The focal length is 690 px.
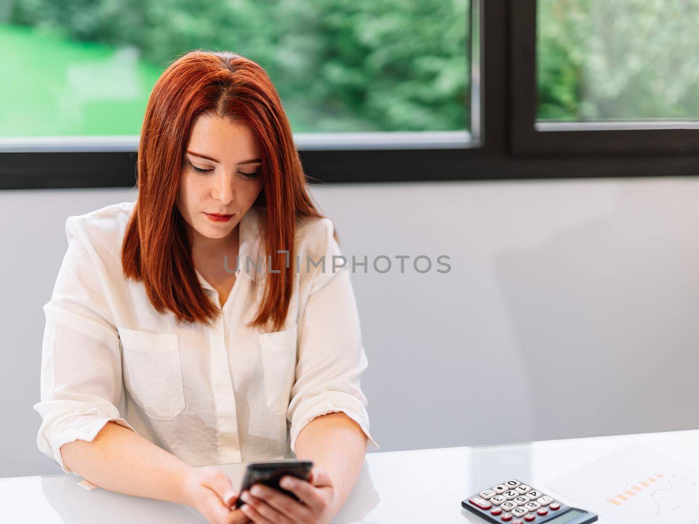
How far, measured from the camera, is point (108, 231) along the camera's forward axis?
1231 mm

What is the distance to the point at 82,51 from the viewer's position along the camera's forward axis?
1.85 meters

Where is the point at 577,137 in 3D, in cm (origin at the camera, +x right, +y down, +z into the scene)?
(63, -35, 193)

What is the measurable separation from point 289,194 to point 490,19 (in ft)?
3.23

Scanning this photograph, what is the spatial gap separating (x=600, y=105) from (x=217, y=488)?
1704 mm

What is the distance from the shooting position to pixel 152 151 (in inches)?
44.8

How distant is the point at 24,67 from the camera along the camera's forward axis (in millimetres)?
1808

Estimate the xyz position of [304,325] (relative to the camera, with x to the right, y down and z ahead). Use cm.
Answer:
(-8, 12, 126)

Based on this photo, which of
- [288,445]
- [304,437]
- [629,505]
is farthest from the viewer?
[288,445]

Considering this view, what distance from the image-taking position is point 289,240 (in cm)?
124

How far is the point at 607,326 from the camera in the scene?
2059mm

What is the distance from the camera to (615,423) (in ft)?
6.93

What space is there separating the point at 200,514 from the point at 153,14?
1.48 metres

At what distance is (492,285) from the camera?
197 cm

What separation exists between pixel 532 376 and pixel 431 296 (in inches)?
15.7

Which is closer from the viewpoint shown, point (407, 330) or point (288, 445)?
point (288, 445)

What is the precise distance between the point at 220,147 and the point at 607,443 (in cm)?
78

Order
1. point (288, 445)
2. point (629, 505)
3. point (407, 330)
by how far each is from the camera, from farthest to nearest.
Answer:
point (407, 330), point (288, 445), point (629, 505)

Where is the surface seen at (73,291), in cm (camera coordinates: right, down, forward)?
(-47, 5, 116)

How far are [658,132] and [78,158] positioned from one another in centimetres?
158

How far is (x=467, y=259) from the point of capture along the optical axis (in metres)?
1.95

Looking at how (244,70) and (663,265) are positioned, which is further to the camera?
(663,265)

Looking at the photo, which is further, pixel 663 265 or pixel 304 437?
pixel 663 265
